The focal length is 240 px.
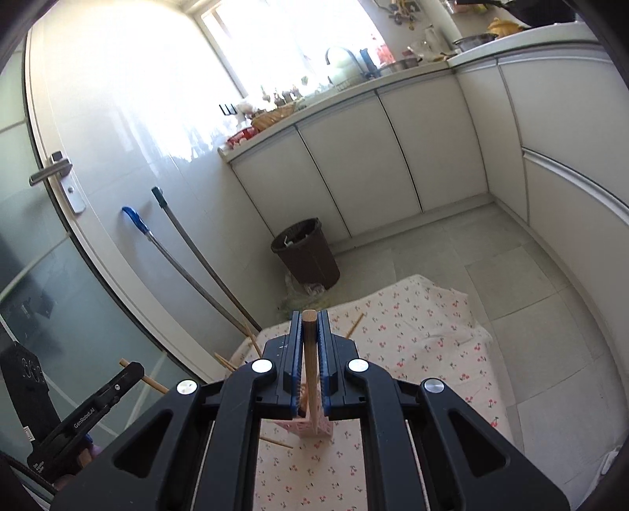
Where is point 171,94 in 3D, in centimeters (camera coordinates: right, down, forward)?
(-67.0, -79.7, 82.5)

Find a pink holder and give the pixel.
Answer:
[311, 427]

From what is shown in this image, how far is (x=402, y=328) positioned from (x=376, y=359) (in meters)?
0.09

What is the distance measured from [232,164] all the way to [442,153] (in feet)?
3.43

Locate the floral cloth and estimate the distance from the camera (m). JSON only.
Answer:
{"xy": [413, 334], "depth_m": 0.439}

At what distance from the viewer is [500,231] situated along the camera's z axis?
0.85 meters

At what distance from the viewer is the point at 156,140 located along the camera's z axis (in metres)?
0.73

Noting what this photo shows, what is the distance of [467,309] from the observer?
45.9 cm

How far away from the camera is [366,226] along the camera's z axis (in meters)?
1.24

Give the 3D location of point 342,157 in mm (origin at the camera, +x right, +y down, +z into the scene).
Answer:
(150, -474, 1043)

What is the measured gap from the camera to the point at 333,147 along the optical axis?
3.352ft

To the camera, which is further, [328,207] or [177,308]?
[328,207]

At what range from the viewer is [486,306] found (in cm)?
64.5

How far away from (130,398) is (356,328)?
0.54m

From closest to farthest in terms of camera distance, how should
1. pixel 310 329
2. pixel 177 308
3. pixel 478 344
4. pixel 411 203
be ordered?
pixel 310 329
pixel 478 344
pixel 177 308
pixel 411 203

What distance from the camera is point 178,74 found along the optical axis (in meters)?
0.88

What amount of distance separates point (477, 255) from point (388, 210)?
50.2 centimetres

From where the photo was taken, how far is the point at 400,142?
0.95 meters

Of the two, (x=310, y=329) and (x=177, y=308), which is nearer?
(x=310, y=329)
